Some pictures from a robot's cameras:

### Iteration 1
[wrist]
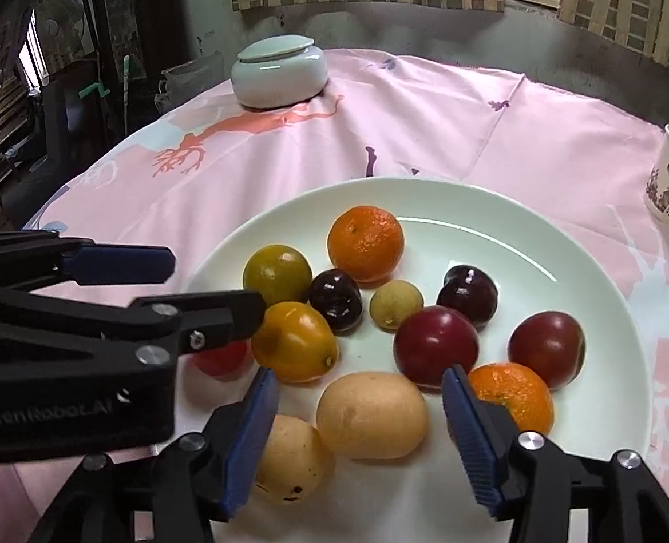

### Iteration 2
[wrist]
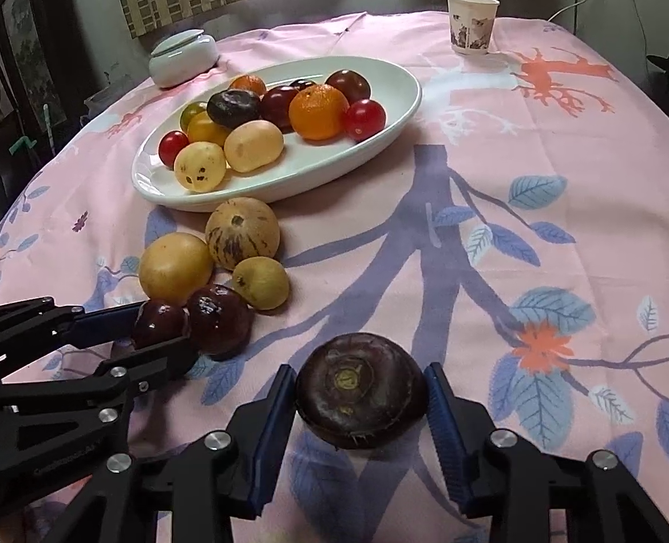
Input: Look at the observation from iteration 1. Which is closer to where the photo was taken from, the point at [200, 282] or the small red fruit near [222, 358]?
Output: the small red fruit near [222, 358]

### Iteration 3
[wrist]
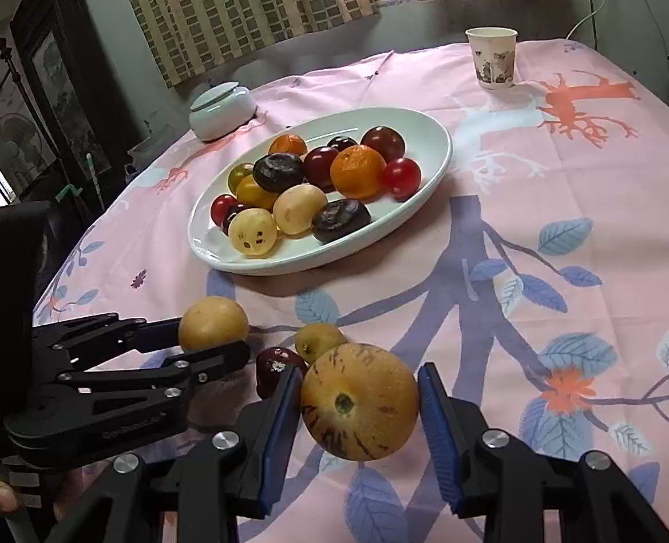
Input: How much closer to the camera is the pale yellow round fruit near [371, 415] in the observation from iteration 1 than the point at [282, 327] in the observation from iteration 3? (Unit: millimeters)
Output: 110 millimeters
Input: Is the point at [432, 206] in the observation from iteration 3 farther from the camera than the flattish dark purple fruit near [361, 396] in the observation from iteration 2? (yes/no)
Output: yes
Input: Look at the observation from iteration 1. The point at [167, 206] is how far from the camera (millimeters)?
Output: around 306 millimeters
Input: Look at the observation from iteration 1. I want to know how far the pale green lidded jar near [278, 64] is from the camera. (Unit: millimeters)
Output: around 395 millimeters
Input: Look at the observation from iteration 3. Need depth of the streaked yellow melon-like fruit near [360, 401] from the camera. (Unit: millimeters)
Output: around 102 millimeters
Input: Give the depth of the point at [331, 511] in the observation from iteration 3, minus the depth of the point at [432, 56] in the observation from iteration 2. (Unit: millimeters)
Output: -249 millimeters
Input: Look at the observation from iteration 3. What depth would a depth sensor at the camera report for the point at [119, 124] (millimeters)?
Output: around 1442 millimeters
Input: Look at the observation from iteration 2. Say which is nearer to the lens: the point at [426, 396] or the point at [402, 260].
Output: the point at [426, 396]
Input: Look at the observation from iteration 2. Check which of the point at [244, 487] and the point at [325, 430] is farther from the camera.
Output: the point at [325, 430]
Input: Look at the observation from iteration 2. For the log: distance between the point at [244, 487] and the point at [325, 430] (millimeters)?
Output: around 41 millimeters
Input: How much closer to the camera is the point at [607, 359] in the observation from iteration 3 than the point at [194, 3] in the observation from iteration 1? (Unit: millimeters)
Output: 985 millimeters
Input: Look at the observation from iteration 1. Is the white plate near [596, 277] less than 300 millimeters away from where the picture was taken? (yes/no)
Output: yes
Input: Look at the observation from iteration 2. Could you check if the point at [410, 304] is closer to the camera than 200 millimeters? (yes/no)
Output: yes
